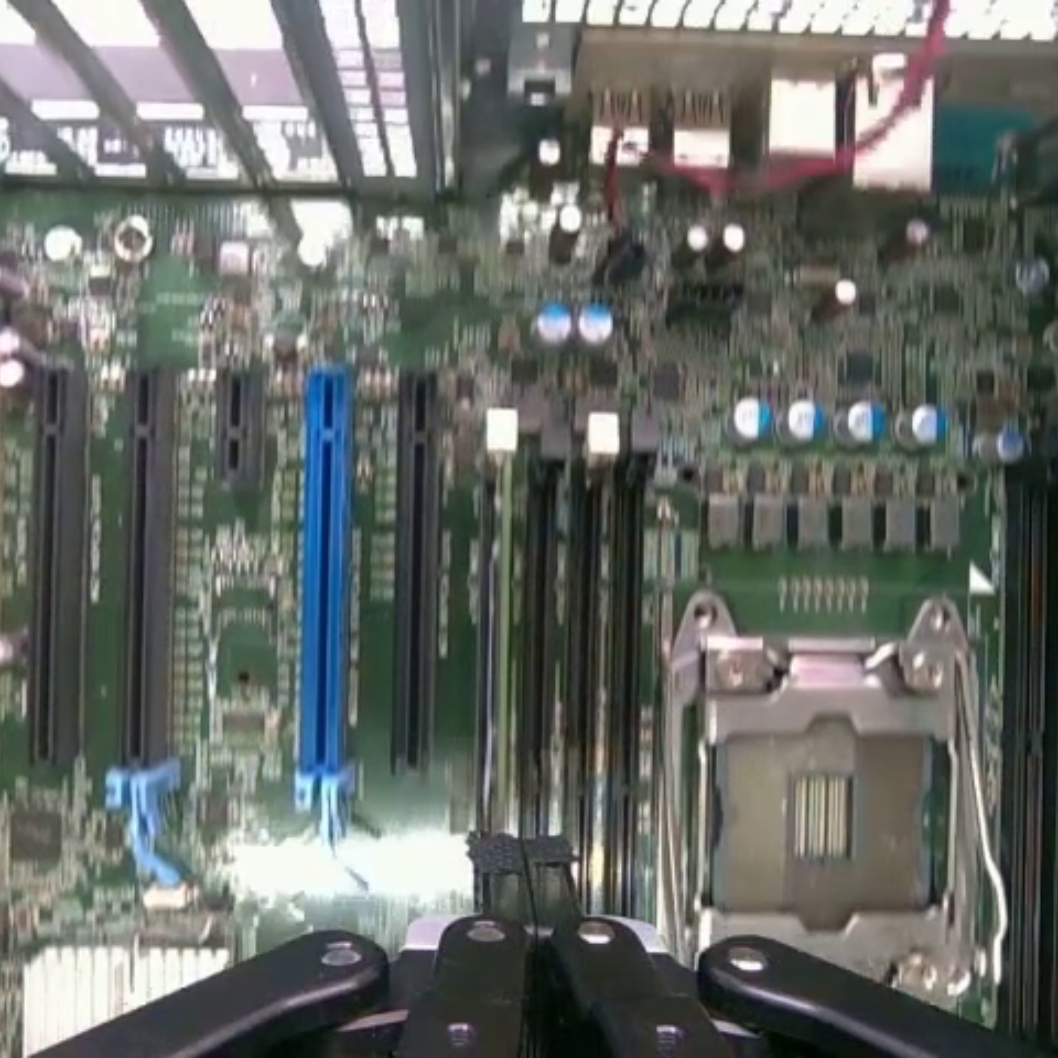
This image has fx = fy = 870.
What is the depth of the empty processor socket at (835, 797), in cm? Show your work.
Real size ~ 7.0 cm
Opposite edges: (688, 792), (976, 803)
Size in the image = sqrt((976 - 688)**2 + (803 - 792)**2) = 288 px
Distance = focal length * real size / size in the image = 870 * 7.0 / 288 = 21.1 cm
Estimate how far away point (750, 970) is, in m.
0.091
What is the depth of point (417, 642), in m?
0.202
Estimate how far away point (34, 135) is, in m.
0.179
